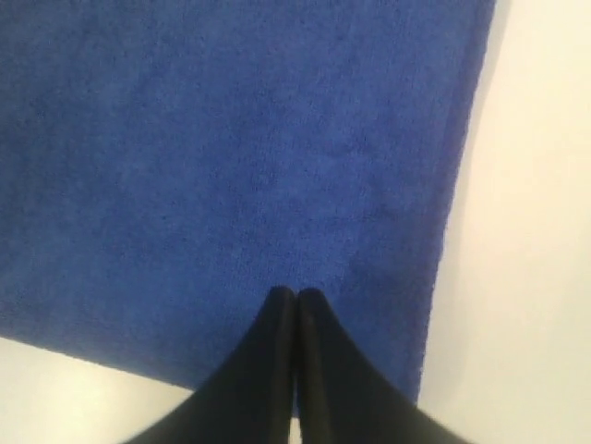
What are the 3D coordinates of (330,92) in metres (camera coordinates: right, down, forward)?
(0.012, -0.035, 0.148)

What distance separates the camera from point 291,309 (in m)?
0.102

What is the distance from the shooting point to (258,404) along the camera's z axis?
0.067 meters

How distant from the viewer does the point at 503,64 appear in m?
0.137

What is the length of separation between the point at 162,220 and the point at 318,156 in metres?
0.058

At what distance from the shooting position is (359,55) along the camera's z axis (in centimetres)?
14.6

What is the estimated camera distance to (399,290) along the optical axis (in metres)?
0.145

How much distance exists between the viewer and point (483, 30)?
5.44 inches

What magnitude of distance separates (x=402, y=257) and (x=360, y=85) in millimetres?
56

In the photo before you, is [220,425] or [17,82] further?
[17,82]

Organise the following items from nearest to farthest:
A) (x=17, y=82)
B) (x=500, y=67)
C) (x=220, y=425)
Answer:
1. (x=220, y=425)
2. (x=500, y=67)
3. (x=17, y=82)

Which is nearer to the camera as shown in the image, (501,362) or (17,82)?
(501,362)

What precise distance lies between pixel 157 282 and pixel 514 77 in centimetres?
13.2

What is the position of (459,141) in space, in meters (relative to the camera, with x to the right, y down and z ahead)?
(0.051, -0.018, 0.141)

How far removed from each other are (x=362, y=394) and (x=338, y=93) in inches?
3.93

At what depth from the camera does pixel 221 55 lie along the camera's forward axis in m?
0.153

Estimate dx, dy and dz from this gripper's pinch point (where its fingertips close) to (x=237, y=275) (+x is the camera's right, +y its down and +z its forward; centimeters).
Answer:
(-1.8, -0.7, 3.3)

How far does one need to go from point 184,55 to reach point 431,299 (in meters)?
0.115

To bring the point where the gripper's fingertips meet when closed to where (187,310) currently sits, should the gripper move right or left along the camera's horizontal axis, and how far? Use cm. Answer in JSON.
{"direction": "left", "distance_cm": 3.6}

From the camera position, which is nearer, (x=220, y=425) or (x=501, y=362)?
(x=220, y=425)

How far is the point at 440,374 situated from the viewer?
147 millimetres

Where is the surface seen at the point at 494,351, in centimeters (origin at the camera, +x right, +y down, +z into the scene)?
(6.2, 4.7, 14.3)

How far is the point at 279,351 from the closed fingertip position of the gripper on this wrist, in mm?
36

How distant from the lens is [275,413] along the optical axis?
0.066m

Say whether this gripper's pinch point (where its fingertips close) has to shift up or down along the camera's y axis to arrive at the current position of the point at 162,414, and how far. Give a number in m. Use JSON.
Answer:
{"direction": "down", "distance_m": 0.047}

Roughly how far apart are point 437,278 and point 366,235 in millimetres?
26

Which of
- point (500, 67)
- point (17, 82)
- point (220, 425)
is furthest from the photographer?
point (17, 82)
